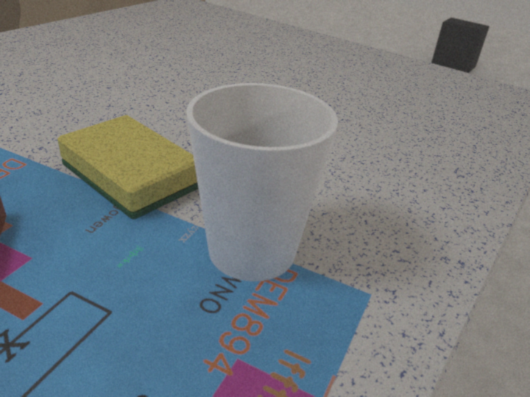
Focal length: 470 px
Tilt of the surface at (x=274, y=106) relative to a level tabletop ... 83°
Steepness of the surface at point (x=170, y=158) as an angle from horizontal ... 0°
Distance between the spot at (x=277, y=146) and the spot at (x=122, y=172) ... 4.5 inches
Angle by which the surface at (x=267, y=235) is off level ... 83°
